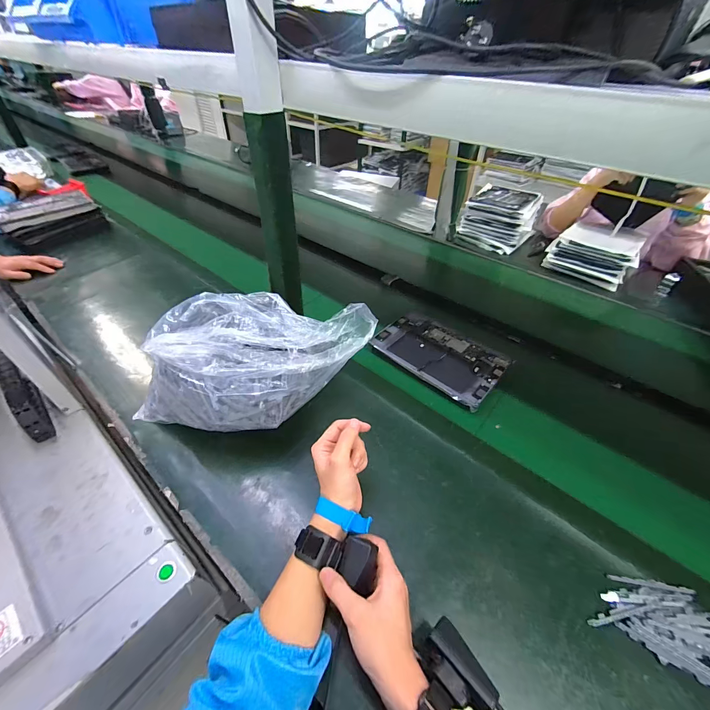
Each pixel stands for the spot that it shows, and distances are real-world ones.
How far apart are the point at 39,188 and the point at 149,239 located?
57.6cm

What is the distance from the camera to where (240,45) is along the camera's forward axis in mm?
403

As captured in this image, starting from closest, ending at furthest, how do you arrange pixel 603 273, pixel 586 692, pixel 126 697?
pixel 586 692 < pixel 126 697 < pixel 603 273

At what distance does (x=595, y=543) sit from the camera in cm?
42.8

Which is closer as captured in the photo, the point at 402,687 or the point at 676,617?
the point at 402,687

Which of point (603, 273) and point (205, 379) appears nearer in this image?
point (205, 379)

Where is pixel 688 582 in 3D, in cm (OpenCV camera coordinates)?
(42.0, 28.7, 40.7)

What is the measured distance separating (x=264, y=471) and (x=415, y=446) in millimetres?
247

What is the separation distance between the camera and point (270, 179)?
50.7 cm

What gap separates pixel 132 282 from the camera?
0.867 metres

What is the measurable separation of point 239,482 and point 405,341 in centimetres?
41.2

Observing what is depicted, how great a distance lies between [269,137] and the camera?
471 mm

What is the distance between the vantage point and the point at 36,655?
1.220 feet

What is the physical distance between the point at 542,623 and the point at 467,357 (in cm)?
41.9

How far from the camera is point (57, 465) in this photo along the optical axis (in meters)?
0.542

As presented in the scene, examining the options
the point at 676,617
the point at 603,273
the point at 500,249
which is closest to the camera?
the point at 676,617

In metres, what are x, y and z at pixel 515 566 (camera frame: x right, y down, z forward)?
(0.205, 0.271, 0.413)

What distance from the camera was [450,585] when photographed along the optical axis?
1.329 ft

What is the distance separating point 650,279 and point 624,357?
0.390 meters

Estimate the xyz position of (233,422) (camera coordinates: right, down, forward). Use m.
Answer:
(-0.179, 0.100, 0.477)

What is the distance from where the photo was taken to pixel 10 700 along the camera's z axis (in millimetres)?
348

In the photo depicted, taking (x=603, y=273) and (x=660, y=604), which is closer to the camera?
(x=660, y=604)

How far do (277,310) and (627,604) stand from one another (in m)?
0.626
